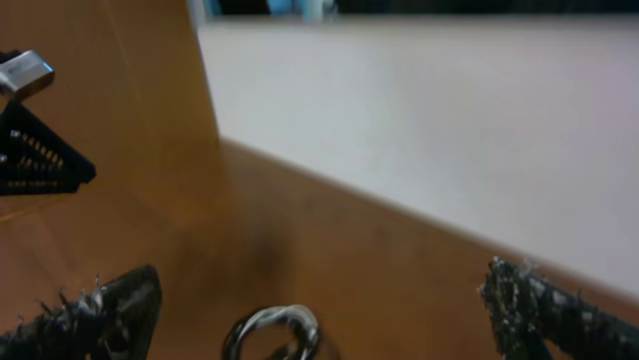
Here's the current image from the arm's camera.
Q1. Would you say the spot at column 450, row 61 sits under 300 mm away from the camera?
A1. No

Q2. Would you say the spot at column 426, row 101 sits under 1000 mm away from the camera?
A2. Yes

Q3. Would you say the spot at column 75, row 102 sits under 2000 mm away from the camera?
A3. Yes

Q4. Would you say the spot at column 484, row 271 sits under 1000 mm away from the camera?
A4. Yes

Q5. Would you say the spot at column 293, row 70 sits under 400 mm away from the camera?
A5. No

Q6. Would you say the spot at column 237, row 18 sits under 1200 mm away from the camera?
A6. Yes

